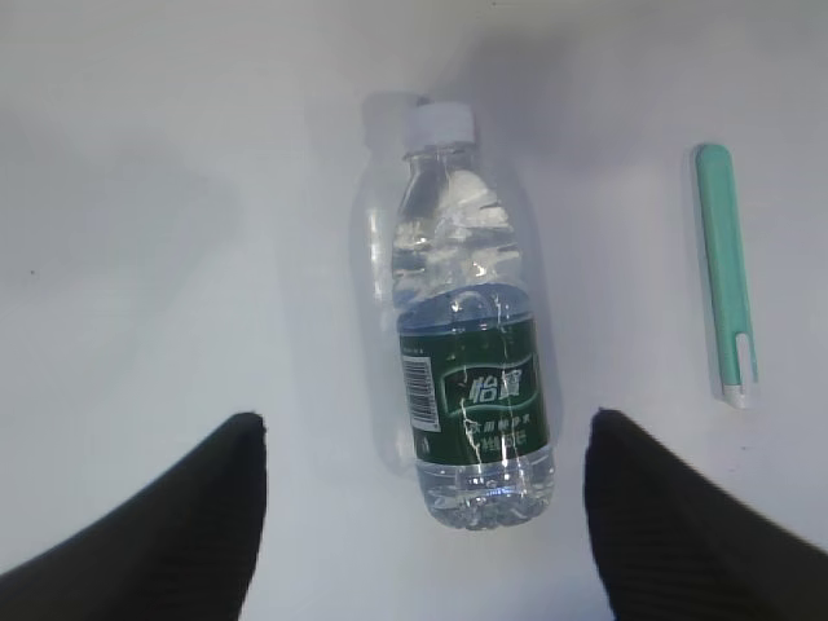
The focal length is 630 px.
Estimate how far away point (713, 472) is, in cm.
32.1
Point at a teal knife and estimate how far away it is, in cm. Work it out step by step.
Pixel: (723, 265)
Endpoints: (712, 143), (743, 408)
Span in the image = √((743 - 712)² + (408 - 143)²) = 267 px
True span ≈ 13.1 cm
Distance from the camera = focal length × true span / span in the image = 630 × 13.1 / 267 = 30.9 cm
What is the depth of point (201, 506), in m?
0.088
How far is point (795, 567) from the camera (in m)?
0.071
